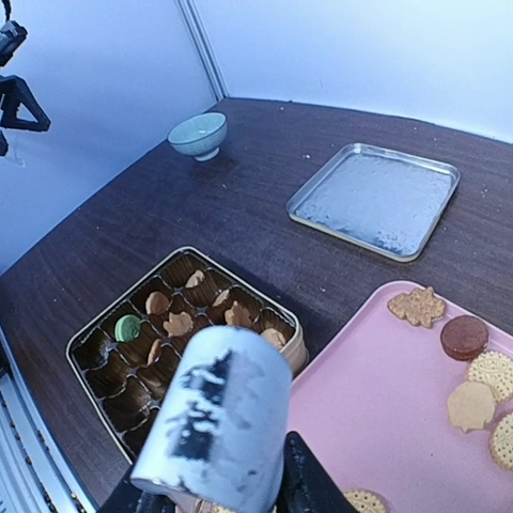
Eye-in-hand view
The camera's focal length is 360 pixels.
Q1. Which object has the larger distance to the gripper's fingertips, the pink tray at [368, 403] or the metal tray at [377, 198]?
A: the metal tray B: the pink tray
A1. A

Q2. In the camera image, which side of the tan cookie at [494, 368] is the gripper on: left or right?
A: left B: right
A2. A

Q3. Tell me whether the tan cookie needs to go down or up in the image to reach the metal tray at [377, 198].
A: up B: down
A3. A

Q4. If the tan cookie were pushed to the metal tray at [377, 198], would it move closer to the viewer or farther from the viewer?
A: closer B: farther
A4. B

